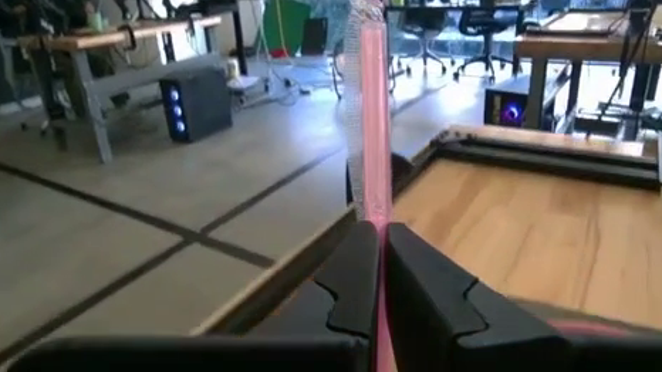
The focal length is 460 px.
The distance from the camera to the spot at pixel (36, 341) is 1.68 m.
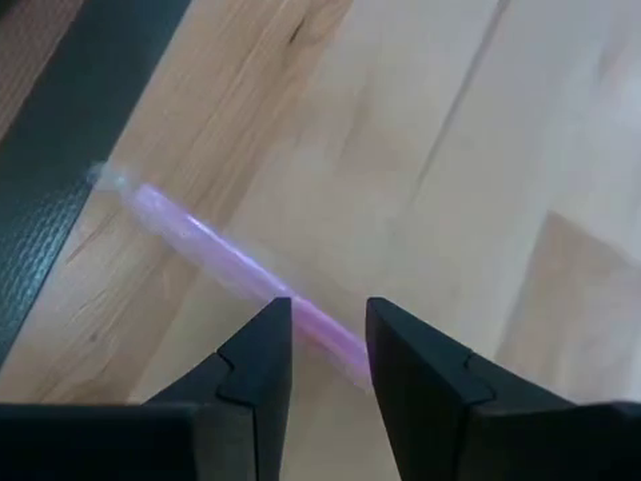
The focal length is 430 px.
The distance from the camera to the spot at pixel (417, 255) is 0.13 m.
